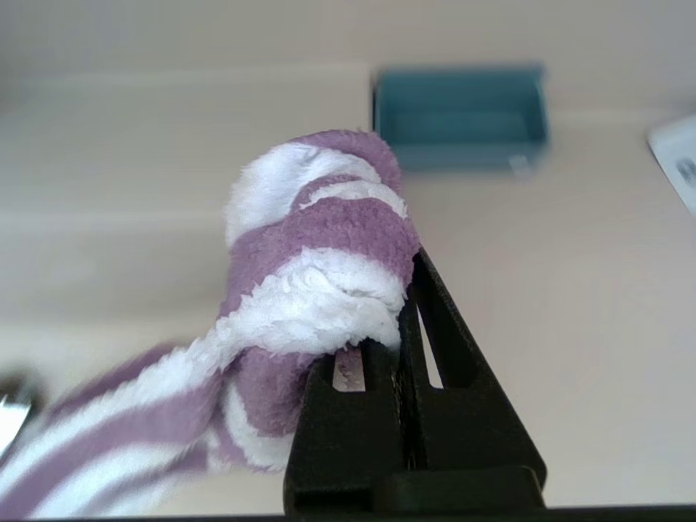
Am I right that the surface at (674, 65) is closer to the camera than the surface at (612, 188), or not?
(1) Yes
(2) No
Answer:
(1)
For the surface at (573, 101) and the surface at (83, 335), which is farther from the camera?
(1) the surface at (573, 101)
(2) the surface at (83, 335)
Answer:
(2)
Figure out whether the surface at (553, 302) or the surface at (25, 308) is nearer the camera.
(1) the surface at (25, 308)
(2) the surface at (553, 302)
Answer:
(2)
